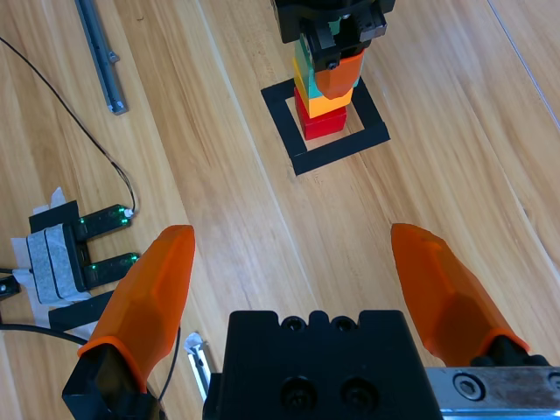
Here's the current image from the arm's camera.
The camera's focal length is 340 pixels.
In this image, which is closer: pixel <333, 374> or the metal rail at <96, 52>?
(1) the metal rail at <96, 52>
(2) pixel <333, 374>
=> 2
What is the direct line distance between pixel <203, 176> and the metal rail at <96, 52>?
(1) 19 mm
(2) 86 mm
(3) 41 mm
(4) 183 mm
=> 4
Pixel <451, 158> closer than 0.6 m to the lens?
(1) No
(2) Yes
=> 2
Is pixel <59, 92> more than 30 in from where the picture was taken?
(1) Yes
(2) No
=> 2
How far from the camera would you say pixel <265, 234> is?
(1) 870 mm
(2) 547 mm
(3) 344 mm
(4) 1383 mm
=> 3
